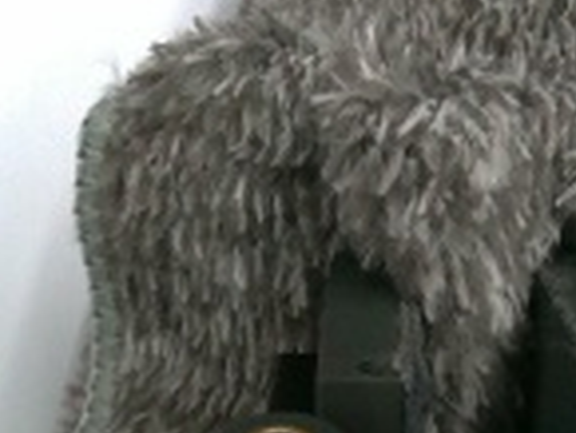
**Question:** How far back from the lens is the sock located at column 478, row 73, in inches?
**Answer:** Looks like 3.9 inches.

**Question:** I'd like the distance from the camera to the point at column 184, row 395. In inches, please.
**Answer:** It's roughly 4.0 inches from the lens.

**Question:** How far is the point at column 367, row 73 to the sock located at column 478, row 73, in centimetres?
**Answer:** About 1.3 centimetres apart.

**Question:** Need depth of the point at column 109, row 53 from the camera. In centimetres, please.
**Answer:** It's roughly 21.4 centimetres from the lens.

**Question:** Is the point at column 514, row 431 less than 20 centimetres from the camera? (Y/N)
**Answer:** Y

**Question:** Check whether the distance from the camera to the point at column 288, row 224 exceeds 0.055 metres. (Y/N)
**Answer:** Y

